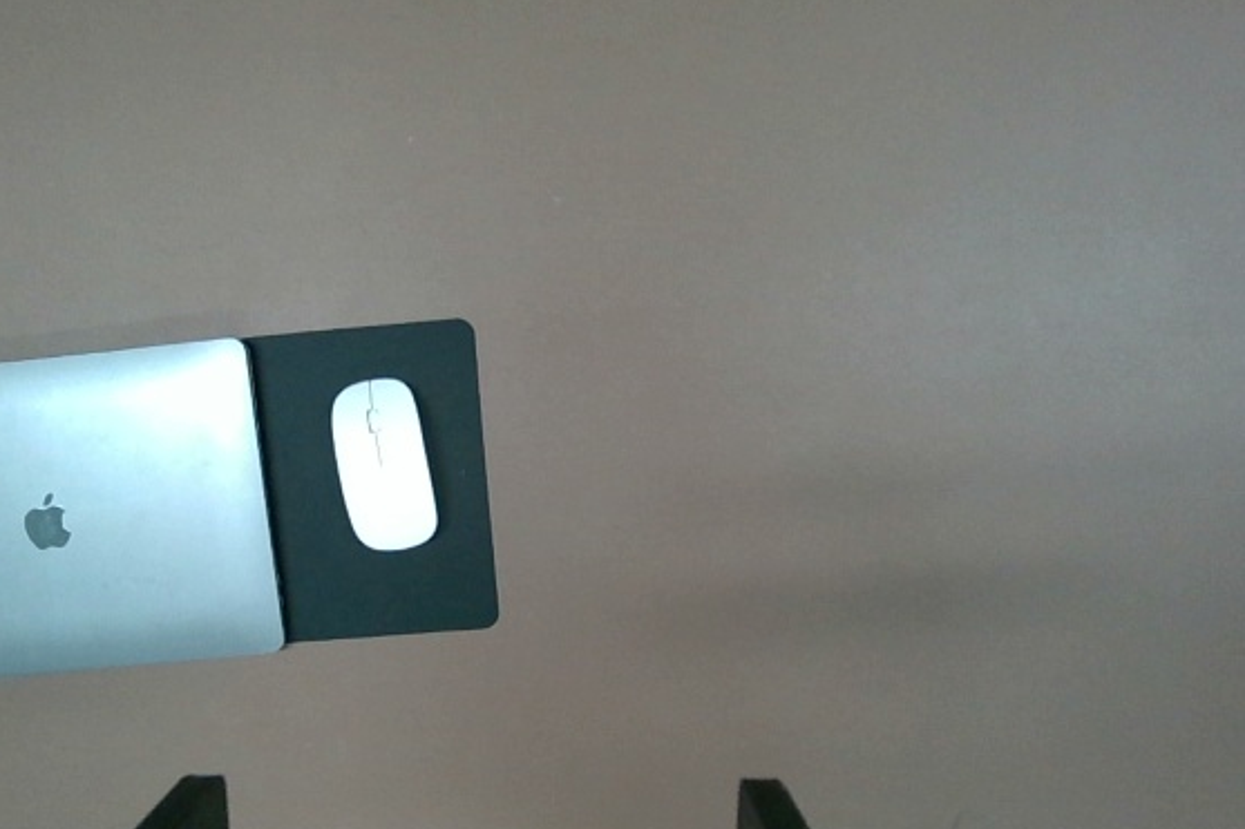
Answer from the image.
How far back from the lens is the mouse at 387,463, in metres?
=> Around 0.57 m
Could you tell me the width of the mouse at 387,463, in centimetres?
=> Around 6 cm
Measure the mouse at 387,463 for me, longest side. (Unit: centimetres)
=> Around 11 cm
